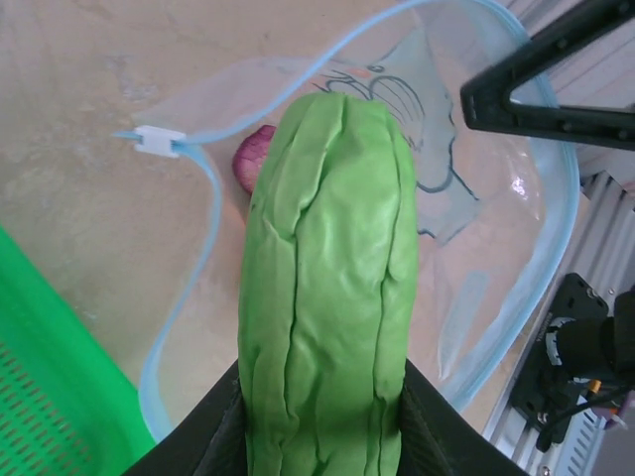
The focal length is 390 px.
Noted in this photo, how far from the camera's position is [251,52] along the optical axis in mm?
424

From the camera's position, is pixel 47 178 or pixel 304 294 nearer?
pixel 304 294

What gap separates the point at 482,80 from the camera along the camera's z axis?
5.06 inches

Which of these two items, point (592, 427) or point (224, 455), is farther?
point (592, 427)

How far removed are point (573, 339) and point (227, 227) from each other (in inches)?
14.92

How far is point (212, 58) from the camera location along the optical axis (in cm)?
40.3

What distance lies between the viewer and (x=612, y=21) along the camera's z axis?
107mm

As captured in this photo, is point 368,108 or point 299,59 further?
point 299,59

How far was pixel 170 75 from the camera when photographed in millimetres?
379

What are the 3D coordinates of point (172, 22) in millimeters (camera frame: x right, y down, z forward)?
(-147, -222, 399)

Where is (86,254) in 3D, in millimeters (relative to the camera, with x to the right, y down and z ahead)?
(-180, 15, 305)

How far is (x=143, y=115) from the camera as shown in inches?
14.07

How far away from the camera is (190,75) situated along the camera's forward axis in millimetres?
387

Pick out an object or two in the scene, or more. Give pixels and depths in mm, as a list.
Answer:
- green cucumber [327,289]: 72 mm
- white slider [157,142]: 354 mm

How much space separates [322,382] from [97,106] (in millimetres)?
363

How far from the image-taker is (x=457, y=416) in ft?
0.223

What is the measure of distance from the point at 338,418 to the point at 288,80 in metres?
0.410

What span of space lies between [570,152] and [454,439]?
0.118m
